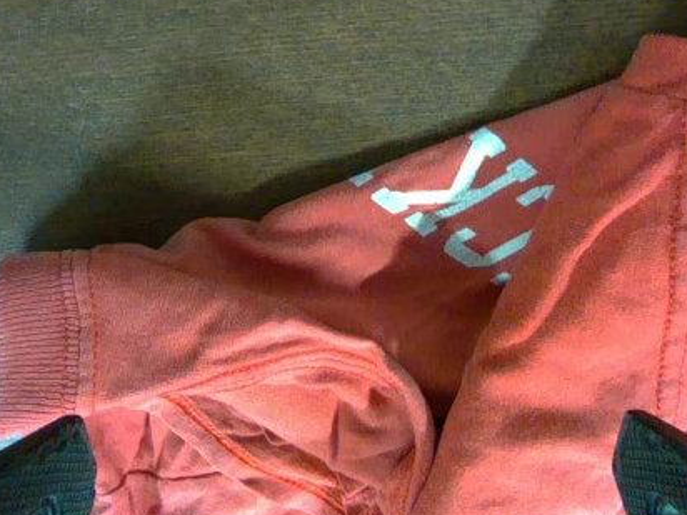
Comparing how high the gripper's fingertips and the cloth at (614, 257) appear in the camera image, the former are lower.
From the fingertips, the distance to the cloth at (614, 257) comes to 9 cm.
